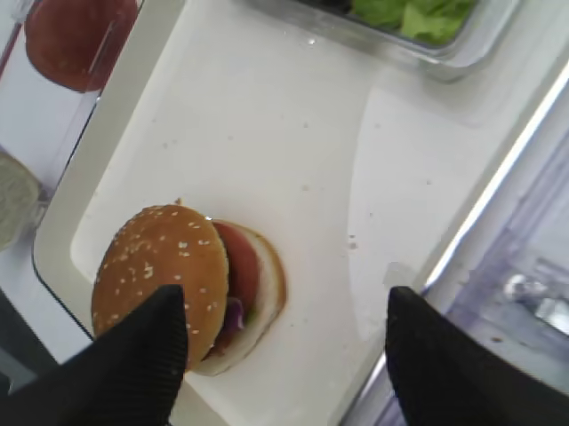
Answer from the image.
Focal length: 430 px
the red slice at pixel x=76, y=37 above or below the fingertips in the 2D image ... above
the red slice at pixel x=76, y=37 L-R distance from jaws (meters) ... 0.137 left
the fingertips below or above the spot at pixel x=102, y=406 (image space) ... above
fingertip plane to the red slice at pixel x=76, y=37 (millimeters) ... 209
